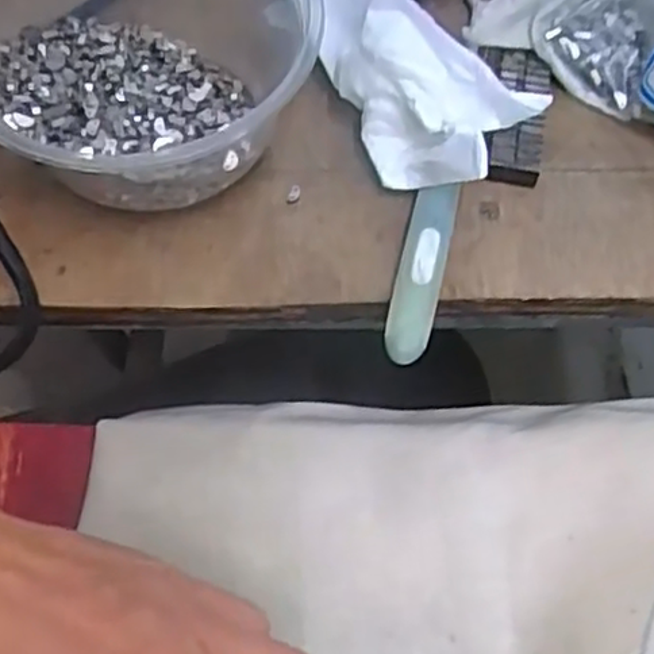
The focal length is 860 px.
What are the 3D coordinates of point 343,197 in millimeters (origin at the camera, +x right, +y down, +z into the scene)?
(6, -45, 299)

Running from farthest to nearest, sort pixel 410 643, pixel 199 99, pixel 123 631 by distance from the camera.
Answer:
1. pixel 199 99
2. pixel 410 643
3. pixel 123 631

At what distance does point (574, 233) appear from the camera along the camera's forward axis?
0.290 meters

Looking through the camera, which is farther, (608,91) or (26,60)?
(608,91)

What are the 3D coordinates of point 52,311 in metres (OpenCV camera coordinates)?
(-0.090, -0.005, 0.282)

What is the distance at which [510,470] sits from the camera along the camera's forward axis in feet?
0.940

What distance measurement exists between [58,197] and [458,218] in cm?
13.9

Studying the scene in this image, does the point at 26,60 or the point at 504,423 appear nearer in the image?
the point at 26,60

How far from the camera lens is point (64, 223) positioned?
29.4cm

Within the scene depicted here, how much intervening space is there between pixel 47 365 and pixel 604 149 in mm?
305

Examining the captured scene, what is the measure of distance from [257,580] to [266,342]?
0.662 feet

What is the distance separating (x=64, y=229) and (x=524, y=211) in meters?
0.159

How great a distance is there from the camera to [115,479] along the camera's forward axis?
28.5cm

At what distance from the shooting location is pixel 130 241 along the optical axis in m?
0.291

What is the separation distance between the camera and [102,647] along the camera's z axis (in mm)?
201

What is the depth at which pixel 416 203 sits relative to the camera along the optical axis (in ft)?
0.946

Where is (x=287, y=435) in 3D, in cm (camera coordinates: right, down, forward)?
(-1.4, 3.7, 29.5)

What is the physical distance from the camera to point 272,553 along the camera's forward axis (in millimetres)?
270

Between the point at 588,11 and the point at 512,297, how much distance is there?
4.56 inches

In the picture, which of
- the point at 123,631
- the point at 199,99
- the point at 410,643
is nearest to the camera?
the point at 123,631

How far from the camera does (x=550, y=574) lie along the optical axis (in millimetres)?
275

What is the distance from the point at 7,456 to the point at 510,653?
6.93 inches
